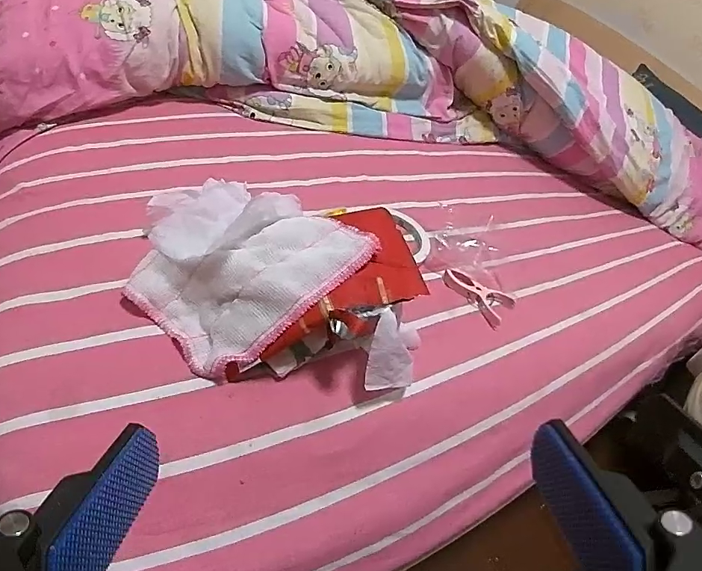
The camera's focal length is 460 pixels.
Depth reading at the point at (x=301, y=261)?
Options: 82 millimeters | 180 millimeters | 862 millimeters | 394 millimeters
394 millimeters
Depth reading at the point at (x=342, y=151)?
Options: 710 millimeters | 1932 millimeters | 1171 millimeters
710 millimeters
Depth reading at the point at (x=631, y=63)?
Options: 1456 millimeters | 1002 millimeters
1456 millimeters
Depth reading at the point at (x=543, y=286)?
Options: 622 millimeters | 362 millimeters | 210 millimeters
622 millimeters
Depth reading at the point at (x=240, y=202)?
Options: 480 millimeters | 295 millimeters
480 millimeters
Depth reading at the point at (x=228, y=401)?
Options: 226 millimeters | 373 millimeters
373 millimeters
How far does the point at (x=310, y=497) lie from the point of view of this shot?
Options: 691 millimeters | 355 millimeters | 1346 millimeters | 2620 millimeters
355 millimeters
